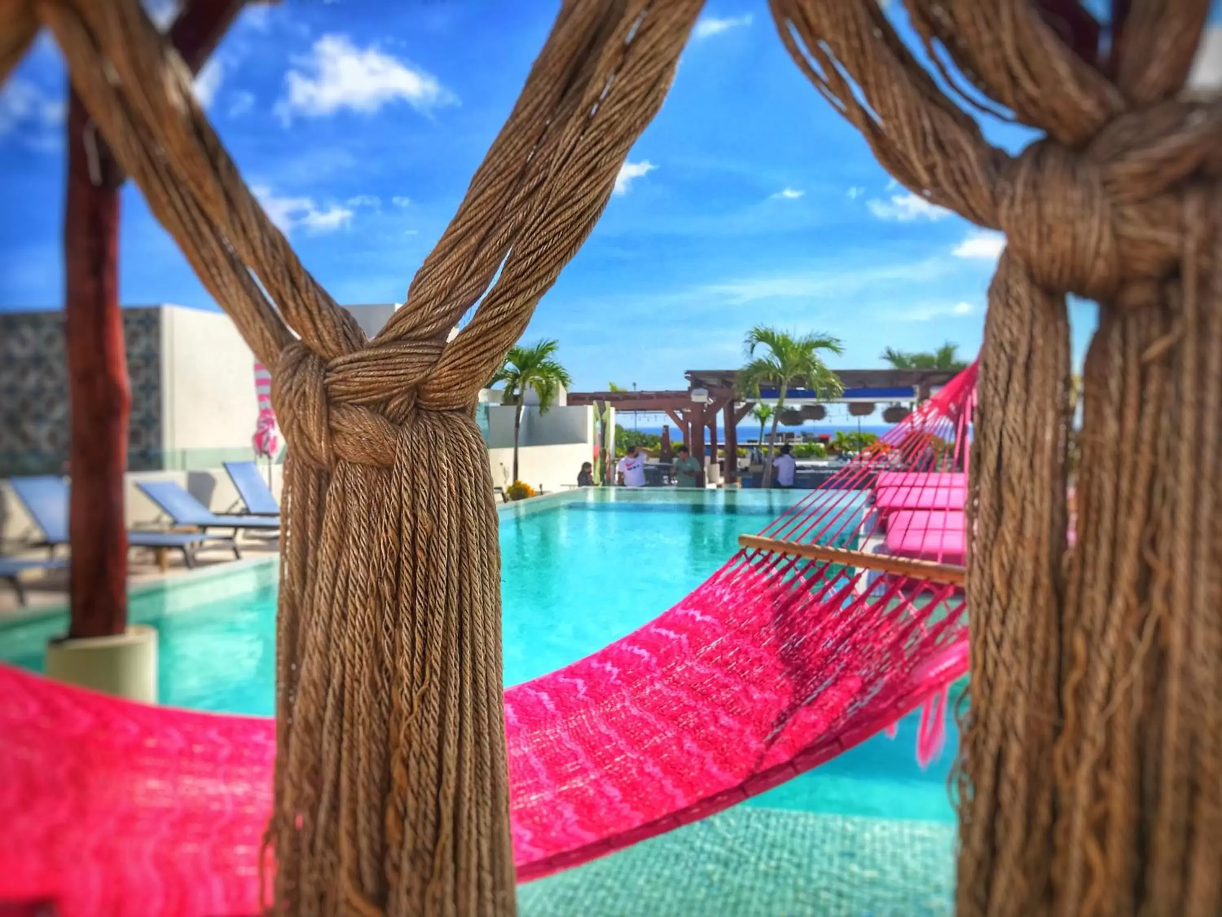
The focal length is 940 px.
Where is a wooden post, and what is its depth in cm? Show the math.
Location: (97, 385)
Endpoints: (75, 95), (100, 635)
Size in pixels = sqrt((100 - 75)^2 + (635 - 95)^2) = 541 px
Physical size: about 242.1 cm
Distance from the camera = focal length * physical size / size in pixels = 940 * 242.1 / 541 = 420.7 cm
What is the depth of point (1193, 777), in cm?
312.7
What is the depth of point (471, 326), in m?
3.691
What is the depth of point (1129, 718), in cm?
316.5
